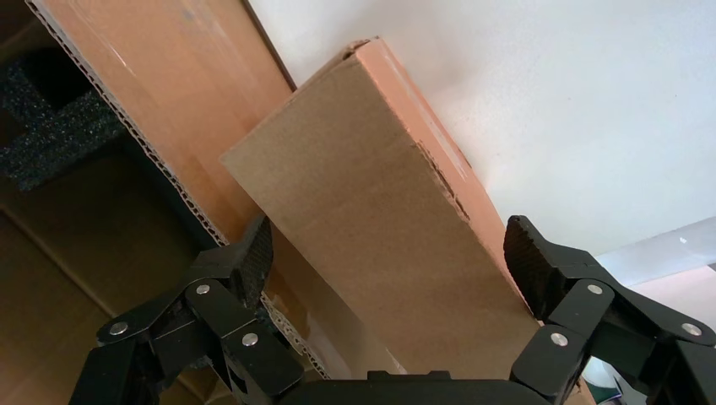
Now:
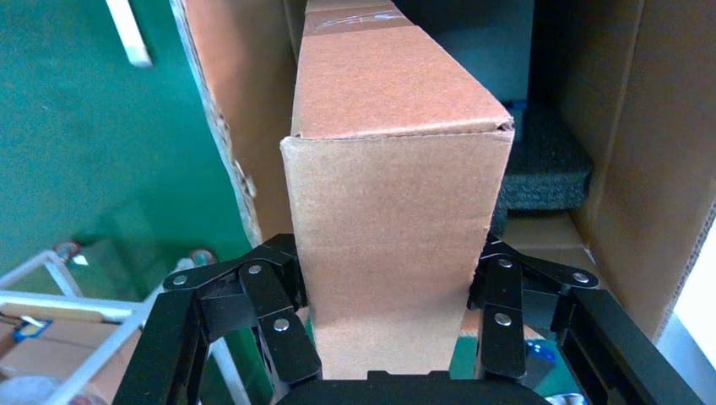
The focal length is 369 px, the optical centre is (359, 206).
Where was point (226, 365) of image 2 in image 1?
out of view
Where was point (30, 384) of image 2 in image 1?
out of view
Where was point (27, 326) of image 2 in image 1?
out of view
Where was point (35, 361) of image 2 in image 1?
out of view
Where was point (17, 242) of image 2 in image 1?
out of view
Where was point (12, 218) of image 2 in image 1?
out of view
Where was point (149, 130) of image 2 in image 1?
hidden
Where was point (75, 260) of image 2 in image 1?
out of view
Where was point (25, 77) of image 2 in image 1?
out of view
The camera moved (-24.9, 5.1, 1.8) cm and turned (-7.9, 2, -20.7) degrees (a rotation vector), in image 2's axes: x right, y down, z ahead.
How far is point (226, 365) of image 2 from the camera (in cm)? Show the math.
Match in image 1: out of view, so can't triangulate
Depth by eye ≈ 146.3 cm
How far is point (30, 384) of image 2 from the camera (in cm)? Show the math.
Match in image 1: out of view, so can't triangulate
Depth by eye ≈ 91.2 cm
